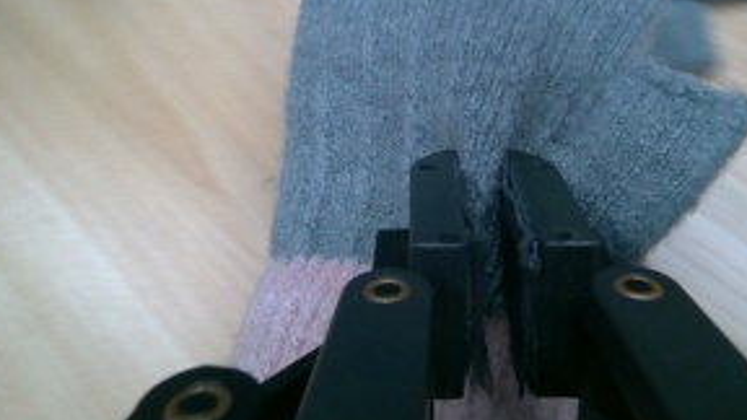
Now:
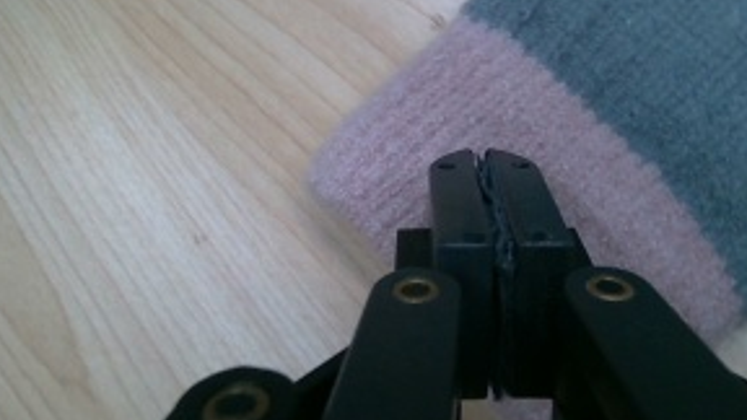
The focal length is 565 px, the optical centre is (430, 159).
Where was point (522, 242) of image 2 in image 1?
on the gripper
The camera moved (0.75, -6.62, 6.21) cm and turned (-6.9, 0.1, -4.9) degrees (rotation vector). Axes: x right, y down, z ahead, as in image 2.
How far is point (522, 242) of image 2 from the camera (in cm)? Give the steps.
Match in image 1: it moves with the camera, so can't triangulate
Estimated depth ~ 7.8 cm
